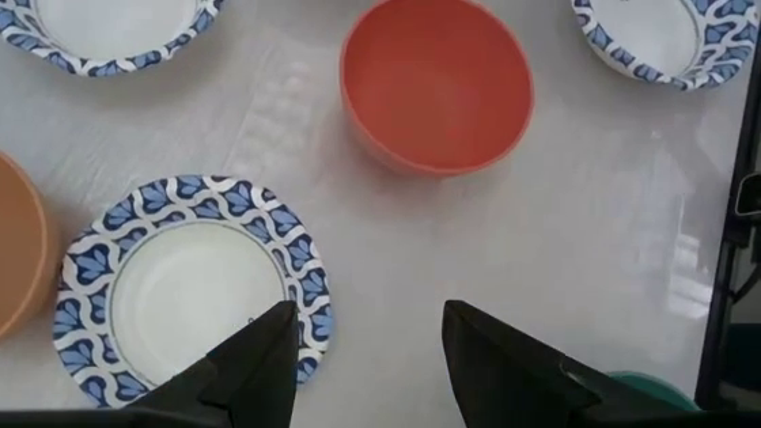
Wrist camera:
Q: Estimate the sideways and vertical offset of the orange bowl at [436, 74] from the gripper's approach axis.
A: right by 84 millimetres / up by 66 millimetres
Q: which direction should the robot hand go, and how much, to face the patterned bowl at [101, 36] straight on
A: left by 209 millimetres / up by 97 millimetres
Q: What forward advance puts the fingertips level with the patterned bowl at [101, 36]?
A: 319 millimetres
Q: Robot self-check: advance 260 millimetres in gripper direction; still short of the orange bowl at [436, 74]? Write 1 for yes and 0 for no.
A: 1
